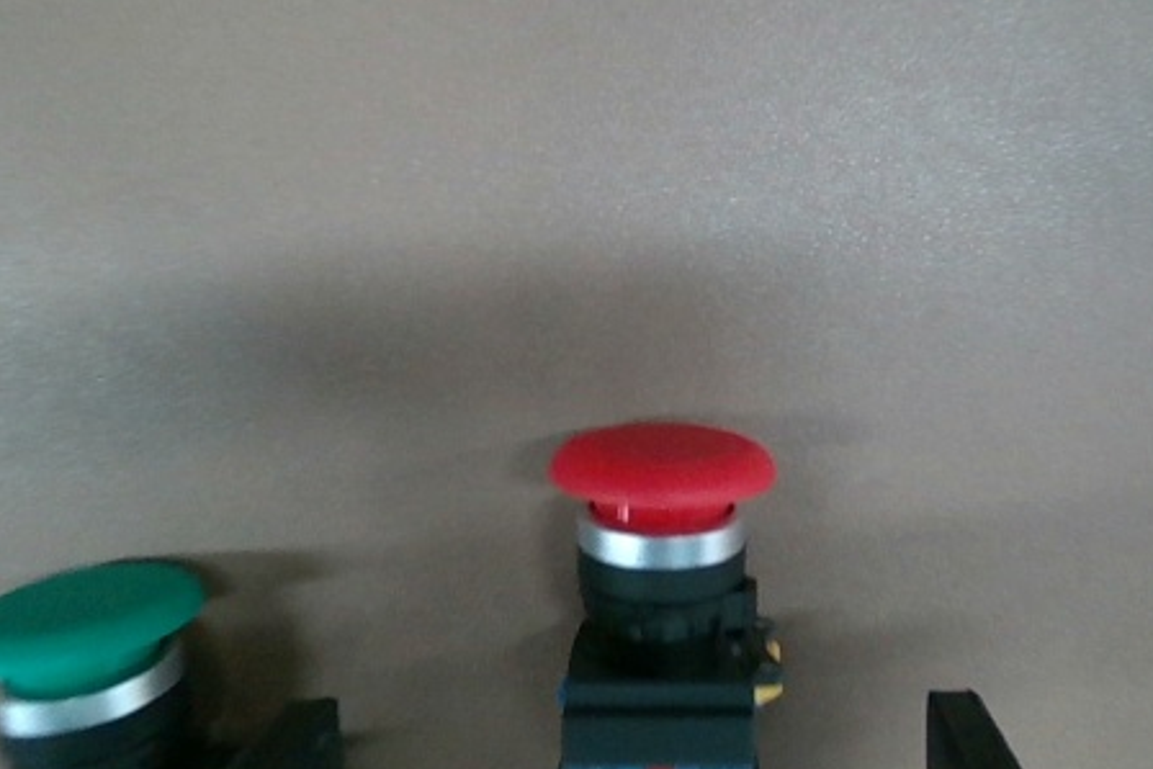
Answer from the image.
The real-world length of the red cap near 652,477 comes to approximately 0.039 m.
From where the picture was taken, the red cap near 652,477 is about 0.172 m away.
